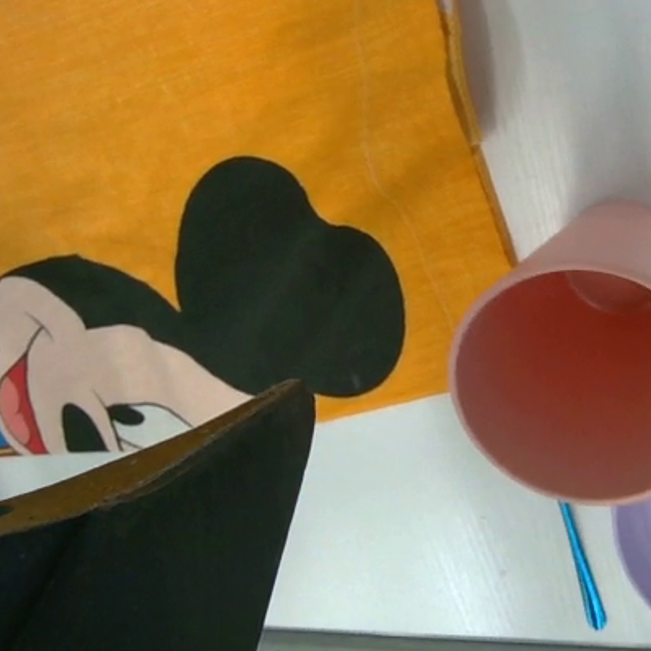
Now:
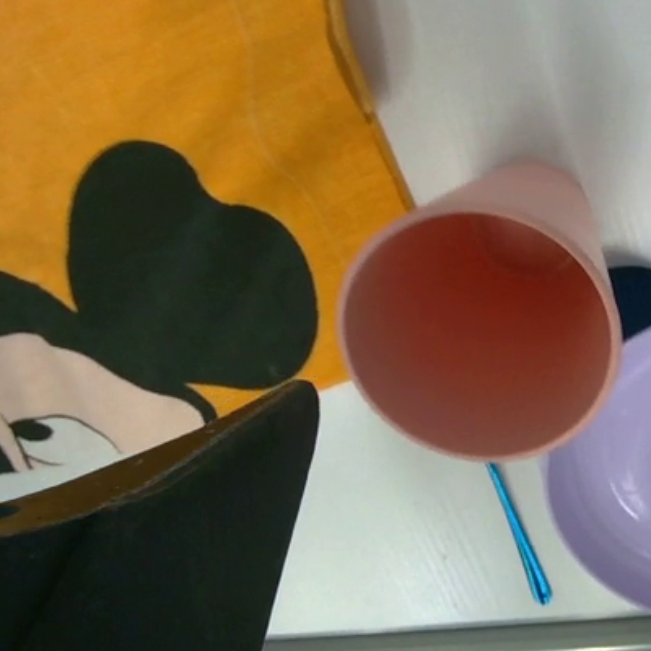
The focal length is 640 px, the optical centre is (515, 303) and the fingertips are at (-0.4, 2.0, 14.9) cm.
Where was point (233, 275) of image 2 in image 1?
[329, 290]
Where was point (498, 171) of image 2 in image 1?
[597, 209]
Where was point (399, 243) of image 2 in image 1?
[510, 286]
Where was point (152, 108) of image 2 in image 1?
[269, 128]
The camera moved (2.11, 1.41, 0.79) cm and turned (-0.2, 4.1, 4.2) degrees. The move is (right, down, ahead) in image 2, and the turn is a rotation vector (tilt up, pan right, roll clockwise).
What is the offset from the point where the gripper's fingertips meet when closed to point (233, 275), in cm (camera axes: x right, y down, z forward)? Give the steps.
In image 1: (329, 290)
Lens distortion: small
With the camera's turn undone = (329, 290) rotated by (0.2, -4.1, -4.2) degrees = (278, 303)
Shift in x = 278 − 233 = 45 px
Pixels from centre = 278 − 515 = -237 px
Depth = (focal length × move right − pixels from centre × move ahead) / shift = (640 × 2.11 − (-237) × 0.79) / 45 = (1350.4 − (-187.23)) / 45 = 1537.63 / 45 = 34.2 cm
Right of the camera = (x − centre x) × depth / focal length = (233 − 515) × 34.2 / 640 = -15.1 cm
Down from the camera = (y − centre y) × depth / focal length = (275 − 303) × 34.2 / 640 = -1.5 cm
Offset = (right, down, depth) − fingertips = (-15.1, -1.5, 34.2) − (-0.4, 2.0, 14.9) = (-14.7, -3.5, 19.3) cm
Between the fingers? no
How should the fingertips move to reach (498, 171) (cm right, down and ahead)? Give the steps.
In image 1: (597, 209)
Lens distortion: small
With the camera's turn undone = (597, 209) rotated by (0.2, -4.1, -4.2) degrees = (544, 203)
Shift in x = 544 − 498 = 46 px
Pixels from centre = 544 − 515 = 29 px
Depth = (focal length × move right − pixels from centre × move ahead) / shift = (640 × 2.11 − 29 × 0.79) / 46 = (1350.4 − 22.91) / 46 = 1327.49 / 46 = 28.9 cm
Right of the camera = (x − centre x) × depth / focal length = (498 − 515) × 28.9 / 640 = -0.8 cm
Down from the camera = (y − centre y) × depth / focal length = (171 − 303) × 28.9 / 640 = -6.0 cm
Offset = (right, down, depth) − fingertips = (-0.8, -6.0, 28.9) − (-0.4, 2.0, 14.9) = (-0.4, -8.0, 14.0) cm
Between the fingers? no
